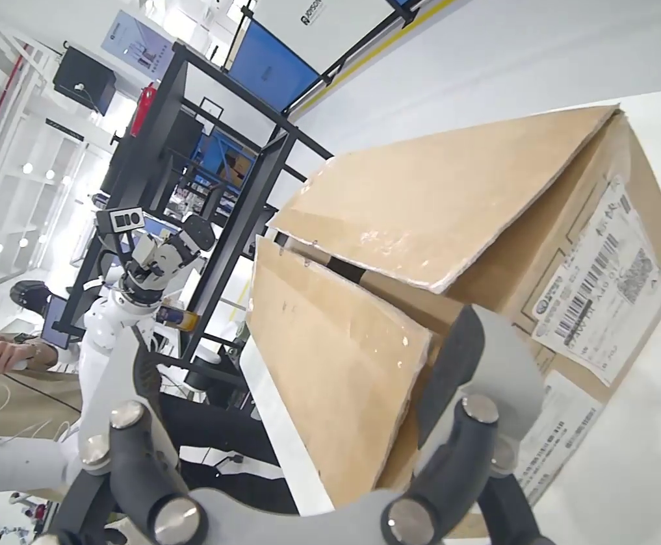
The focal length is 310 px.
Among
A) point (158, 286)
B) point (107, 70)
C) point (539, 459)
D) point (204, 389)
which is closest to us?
point (539, 459)

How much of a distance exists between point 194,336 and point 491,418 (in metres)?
0.975

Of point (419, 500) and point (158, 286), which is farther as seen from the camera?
point (158, 286)

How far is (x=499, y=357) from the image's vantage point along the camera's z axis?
0.082 m

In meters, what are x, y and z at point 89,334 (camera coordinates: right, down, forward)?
(-0.405, 0.105, 0.493)

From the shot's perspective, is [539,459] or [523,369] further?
[539,459]

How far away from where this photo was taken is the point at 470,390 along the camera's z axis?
7.8 centimetres

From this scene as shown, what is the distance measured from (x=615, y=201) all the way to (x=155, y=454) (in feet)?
0.704

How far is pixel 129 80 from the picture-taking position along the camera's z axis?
8.547 feet

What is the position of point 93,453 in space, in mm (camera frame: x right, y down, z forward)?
(-56, 43, 67)

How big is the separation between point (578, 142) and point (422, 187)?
8.3 centimetres

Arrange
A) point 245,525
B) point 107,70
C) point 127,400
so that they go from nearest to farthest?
point 245,525 → point 127,400 → point 107,70

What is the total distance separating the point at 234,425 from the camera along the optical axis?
100.9 centimetres

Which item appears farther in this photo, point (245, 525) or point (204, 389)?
point (204, 389)

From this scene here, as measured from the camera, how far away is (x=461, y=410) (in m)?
0.074

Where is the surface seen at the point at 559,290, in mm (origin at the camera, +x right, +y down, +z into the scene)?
(112, 10, 158)

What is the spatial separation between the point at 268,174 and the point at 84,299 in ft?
1.916

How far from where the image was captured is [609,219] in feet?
0.523

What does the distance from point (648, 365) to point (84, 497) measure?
0.318 metres

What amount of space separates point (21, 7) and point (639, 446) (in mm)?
3888

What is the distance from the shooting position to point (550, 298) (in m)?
0.157

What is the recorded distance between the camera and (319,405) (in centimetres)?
20.9

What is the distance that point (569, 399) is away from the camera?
0.195 meters
